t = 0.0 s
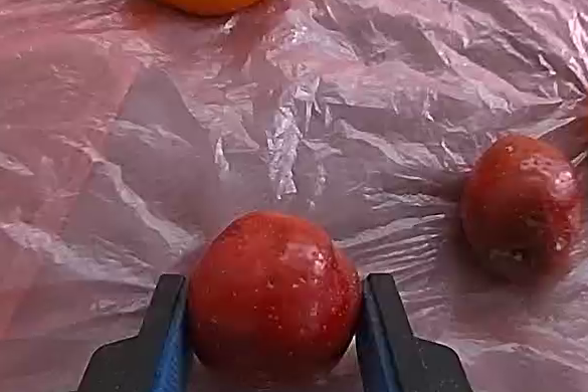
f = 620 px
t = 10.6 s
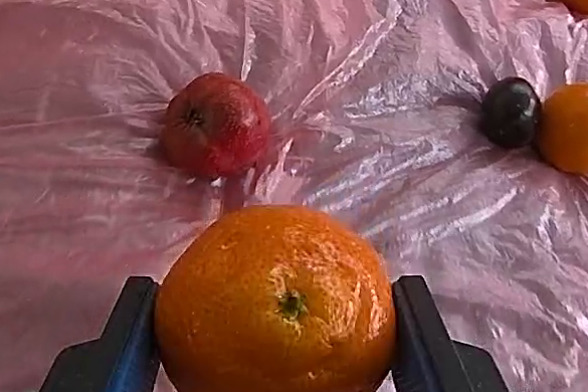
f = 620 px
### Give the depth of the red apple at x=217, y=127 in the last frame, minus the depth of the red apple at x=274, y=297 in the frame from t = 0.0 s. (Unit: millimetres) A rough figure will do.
85

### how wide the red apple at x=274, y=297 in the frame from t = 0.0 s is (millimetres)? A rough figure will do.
31

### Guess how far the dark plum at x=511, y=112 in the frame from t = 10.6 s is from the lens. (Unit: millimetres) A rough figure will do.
233

